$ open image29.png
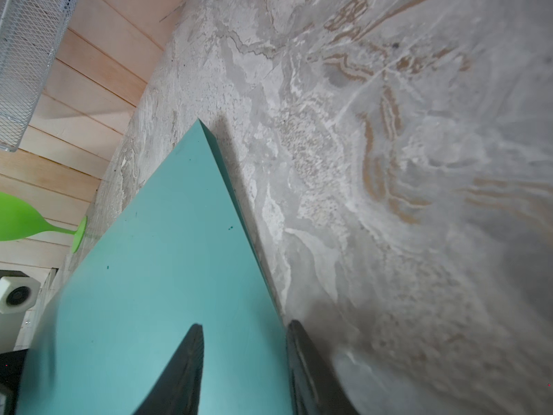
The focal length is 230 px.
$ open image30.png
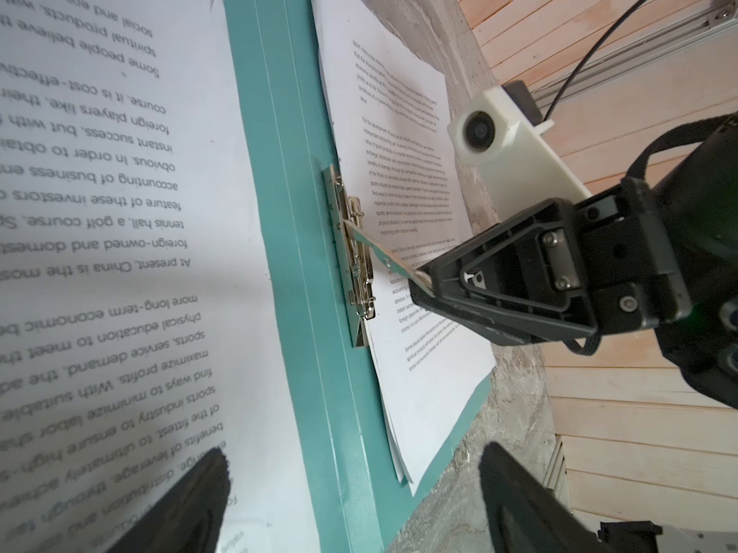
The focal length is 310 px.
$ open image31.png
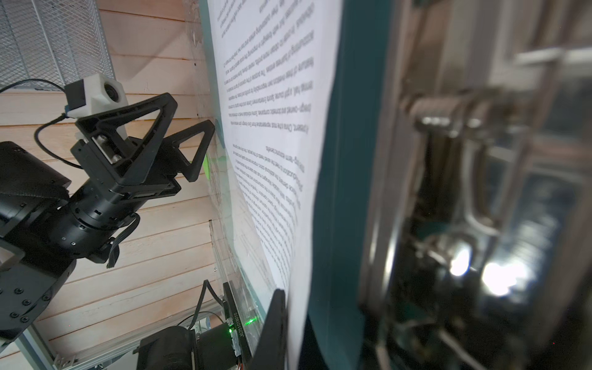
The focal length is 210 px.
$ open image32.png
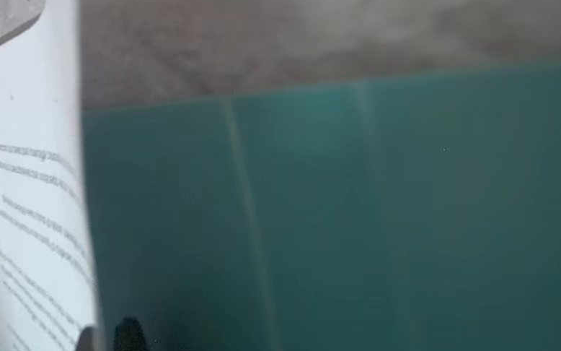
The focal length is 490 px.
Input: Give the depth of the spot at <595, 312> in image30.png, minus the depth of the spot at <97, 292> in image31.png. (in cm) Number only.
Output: -38.7
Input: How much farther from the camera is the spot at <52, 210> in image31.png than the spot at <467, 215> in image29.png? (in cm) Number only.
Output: 14.1
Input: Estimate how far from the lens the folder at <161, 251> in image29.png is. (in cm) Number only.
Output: 17.8
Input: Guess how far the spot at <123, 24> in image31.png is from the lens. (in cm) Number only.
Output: 40.0
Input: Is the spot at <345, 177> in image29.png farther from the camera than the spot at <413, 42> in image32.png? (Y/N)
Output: Y
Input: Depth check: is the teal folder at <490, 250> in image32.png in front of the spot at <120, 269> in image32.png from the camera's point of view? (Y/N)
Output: Y
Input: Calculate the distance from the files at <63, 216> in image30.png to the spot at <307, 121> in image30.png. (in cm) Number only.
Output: 12.1
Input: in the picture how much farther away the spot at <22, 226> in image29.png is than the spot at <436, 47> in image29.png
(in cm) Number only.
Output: 25.4
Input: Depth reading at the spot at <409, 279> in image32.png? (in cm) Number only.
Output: 5.9
